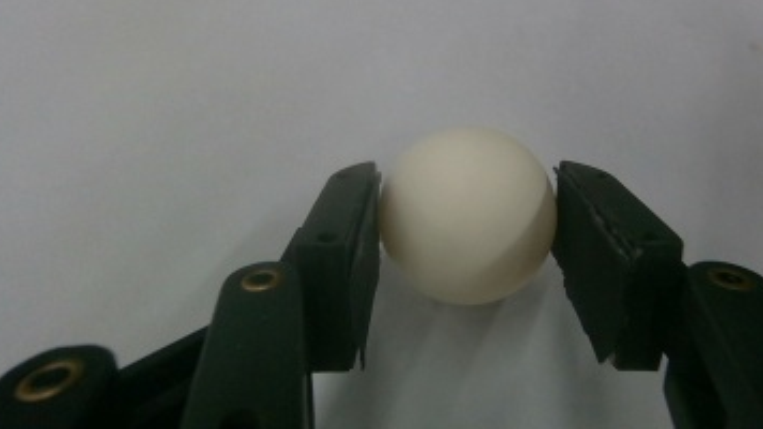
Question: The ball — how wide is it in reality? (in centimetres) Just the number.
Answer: 3.3

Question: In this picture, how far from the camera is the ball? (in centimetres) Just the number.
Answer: 7.8

